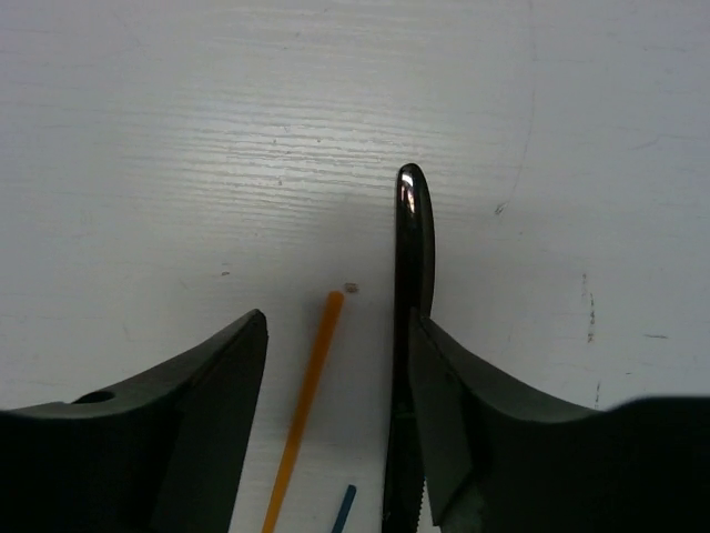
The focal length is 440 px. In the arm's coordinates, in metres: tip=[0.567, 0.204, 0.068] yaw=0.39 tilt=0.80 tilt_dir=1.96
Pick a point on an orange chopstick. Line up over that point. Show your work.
Orange chopstick: pixel (334, 304)
Spot straight below the gripper: (340, 301)
Offset right in the picture ≈ -0.003 m
Offset up in the picture ≈ -0.002 m
Picture right, in the arm's axes = (cos(yaw), sin(yaw)) = (cos(0.39), sin(0.39)) = (0.925, 0.380)
Picture up, in the arm's axes = (-sin(yaw), cos(yaw)) = (-0.380, 0.925)
Move = offset right * picture right + offset up * picture up = -0.003 * (0.925, 0.380) + (-0.002) * (-0.380, 0.925) = (-0.002, -0.003) m
Target = tip + move = (0.567, 0.204) + (-0.002, -0.003) = (0.565, 0.201) m
Distance to move = sqrt((-0.002)^2 + (-0.003)^2) = 0.004 m
Lined up before moving (within 0.02 m)? 0.004 < 0.02, so yes
